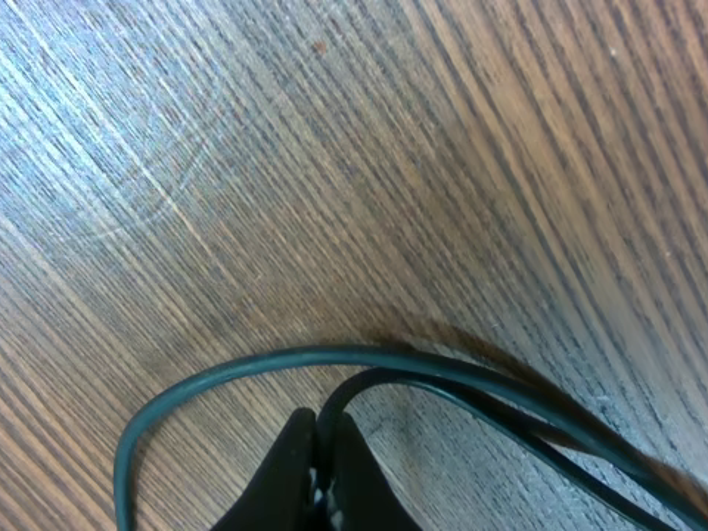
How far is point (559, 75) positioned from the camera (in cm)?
8.0

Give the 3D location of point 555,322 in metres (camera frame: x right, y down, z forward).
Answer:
(0.039, 0.011, 0.095)

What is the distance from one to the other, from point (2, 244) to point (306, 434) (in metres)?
0.084

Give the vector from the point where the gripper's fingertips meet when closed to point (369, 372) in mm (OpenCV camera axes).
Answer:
(10, -11, 8)

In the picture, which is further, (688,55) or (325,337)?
(325,337)

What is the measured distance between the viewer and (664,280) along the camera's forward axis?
90 millimetres

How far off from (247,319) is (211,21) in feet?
0.193

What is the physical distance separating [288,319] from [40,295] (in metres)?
0.061

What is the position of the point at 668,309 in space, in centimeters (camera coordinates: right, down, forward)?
(5.8, 0.8, 9.1)

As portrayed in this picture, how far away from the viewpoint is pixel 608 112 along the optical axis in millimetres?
81

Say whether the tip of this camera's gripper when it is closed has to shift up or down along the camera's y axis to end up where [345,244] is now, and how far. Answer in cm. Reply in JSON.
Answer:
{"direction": "up", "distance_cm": 3.8}

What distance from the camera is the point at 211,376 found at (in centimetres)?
10.8

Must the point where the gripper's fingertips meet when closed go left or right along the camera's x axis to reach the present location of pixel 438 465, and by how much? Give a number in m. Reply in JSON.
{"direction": "right", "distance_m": 0.026}

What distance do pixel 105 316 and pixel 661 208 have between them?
116mm

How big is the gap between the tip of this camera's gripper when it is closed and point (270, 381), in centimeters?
2.0

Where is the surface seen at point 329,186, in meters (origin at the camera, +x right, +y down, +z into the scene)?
(-0.005, -0.015, 0.092)

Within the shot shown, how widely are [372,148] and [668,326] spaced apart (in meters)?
0.065

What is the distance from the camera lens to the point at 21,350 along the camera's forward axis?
11.6cm

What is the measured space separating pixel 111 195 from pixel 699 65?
10.8 cm

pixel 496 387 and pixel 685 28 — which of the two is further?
pixel 496 387

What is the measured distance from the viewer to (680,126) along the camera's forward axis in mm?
81

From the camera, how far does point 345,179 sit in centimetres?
9.1

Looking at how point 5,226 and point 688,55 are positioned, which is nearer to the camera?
point 688,55

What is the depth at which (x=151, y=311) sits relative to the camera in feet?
0.350

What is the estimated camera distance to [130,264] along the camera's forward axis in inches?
4.06
